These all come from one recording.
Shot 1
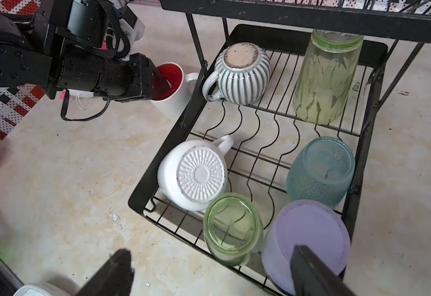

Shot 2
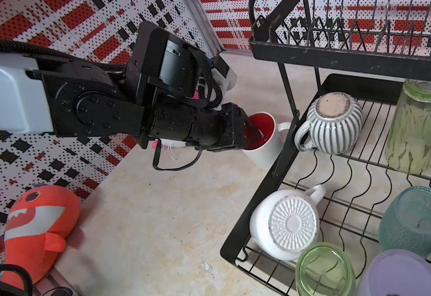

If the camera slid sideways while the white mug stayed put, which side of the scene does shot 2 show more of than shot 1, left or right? left
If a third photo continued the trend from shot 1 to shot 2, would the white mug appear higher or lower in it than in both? lower
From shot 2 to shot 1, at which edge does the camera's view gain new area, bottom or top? bottom
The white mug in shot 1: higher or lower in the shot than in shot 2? higher
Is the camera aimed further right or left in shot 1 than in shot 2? right
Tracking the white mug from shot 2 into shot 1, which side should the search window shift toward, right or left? left
